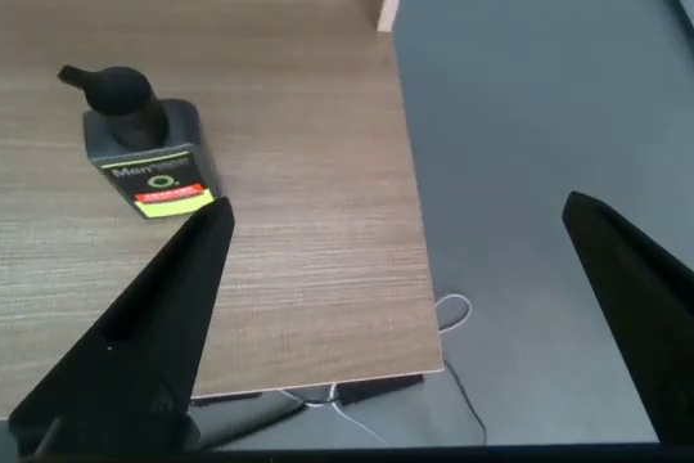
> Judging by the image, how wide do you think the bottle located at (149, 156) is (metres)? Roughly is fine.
Around 0.06 m, I'd say.
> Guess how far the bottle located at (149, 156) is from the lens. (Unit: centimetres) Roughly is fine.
Roughly 25 cm.
